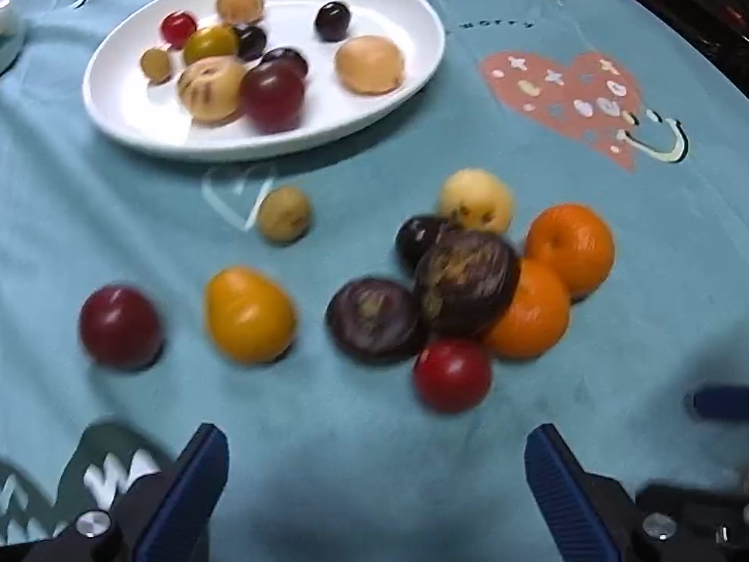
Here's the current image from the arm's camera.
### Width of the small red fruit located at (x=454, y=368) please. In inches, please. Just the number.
1.2

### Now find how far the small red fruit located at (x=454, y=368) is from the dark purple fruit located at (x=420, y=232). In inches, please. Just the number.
2.6

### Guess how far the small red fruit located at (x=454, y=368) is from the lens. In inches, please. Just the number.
7.2

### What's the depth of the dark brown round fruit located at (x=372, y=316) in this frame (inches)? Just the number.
7.8

